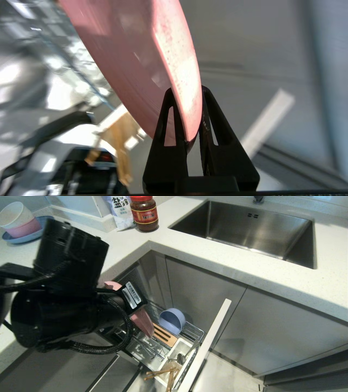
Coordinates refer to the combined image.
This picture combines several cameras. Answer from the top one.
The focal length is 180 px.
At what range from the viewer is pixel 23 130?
739mm

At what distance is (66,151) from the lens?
23.80 inches

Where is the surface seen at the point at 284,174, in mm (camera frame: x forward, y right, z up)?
(606, 386, -259)

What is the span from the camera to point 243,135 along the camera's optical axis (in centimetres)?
27.9

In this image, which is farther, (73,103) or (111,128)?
(73,103)

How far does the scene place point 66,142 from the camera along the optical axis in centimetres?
59.9

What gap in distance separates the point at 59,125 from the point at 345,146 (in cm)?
96.7

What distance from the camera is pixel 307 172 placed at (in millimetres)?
527

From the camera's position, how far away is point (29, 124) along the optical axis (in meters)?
0.743

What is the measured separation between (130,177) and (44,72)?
663mm

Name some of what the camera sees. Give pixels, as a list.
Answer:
- pink plate (152, 60)

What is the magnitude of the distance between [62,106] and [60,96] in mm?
45

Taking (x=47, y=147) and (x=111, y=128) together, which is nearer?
(x=111, y=128)

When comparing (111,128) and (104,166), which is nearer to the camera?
(111,128)

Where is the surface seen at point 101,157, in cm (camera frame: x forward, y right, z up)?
(70.6, -29.0, -23.2)

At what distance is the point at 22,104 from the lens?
0.718 m

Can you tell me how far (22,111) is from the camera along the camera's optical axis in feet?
2.373

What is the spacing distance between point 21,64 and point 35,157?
1.221 ft
